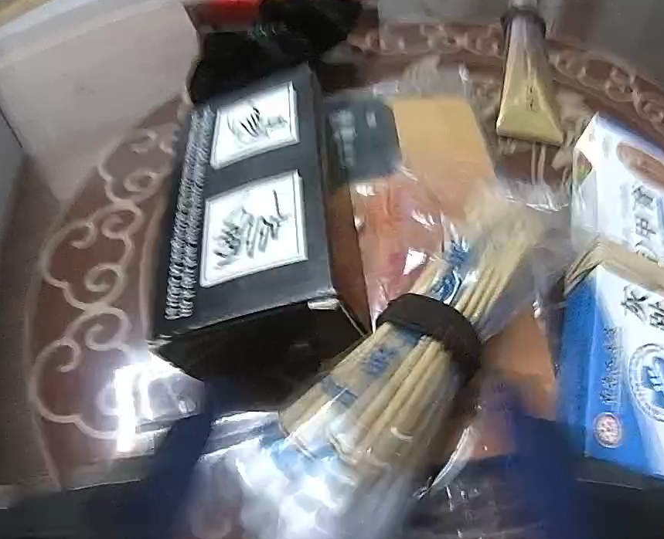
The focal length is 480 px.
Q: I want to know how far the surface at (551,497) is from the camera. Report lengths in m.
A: ~0.072 meters
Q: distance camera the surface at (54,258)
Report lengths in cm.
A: ~18.8 centimeters
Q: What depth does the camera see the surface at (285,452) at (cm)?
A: ~9.6 centimeters
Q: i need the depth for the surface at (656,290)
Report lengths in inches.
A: ~4.8 inches
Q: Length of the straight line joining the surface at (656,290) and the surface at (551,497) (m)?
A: ~0.084 meters
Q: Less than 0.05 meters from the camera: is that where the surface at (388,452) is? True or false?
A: false
